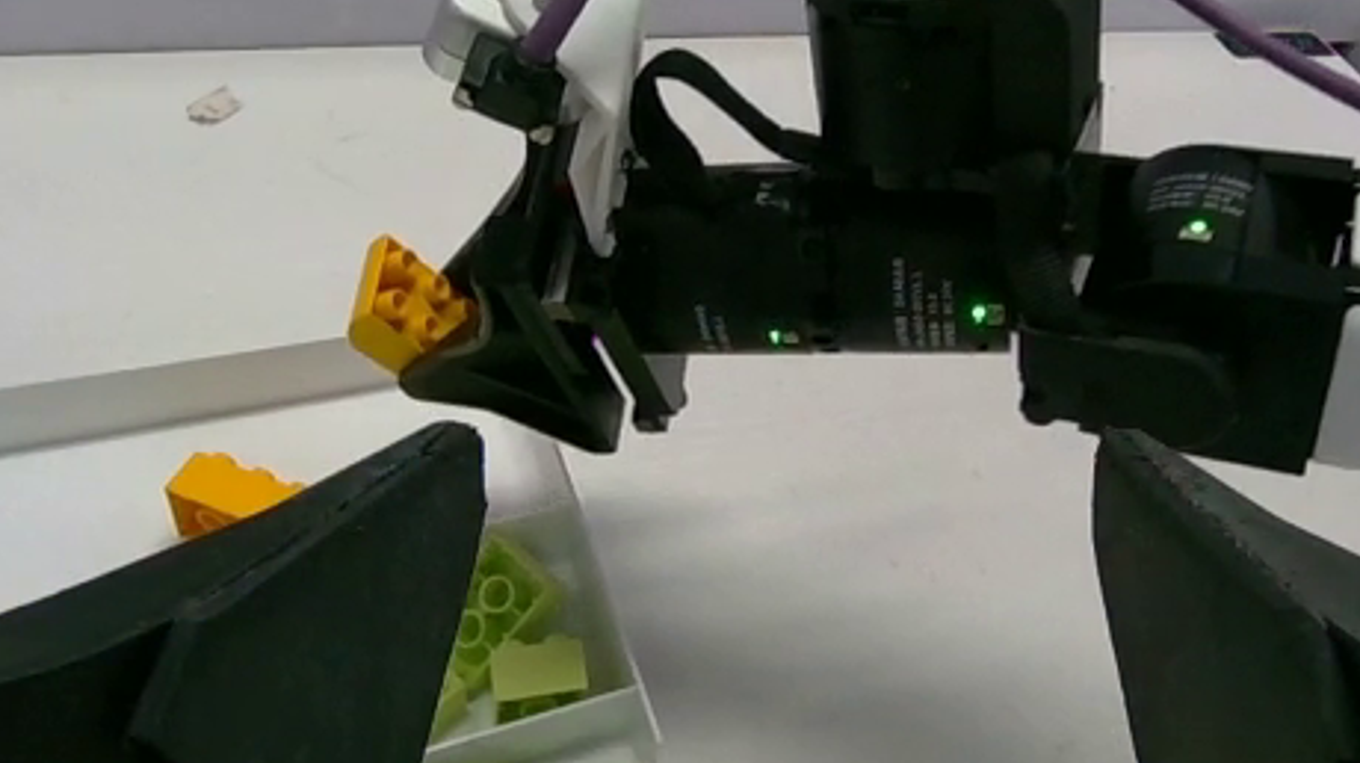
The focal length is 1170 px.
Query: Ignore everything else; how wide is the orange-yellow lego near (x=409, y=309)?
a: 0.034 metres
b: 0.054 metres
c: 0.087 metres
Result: a
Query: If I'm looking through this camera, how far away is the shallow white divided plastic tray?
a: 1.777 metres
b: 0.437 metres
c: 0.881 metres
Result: b
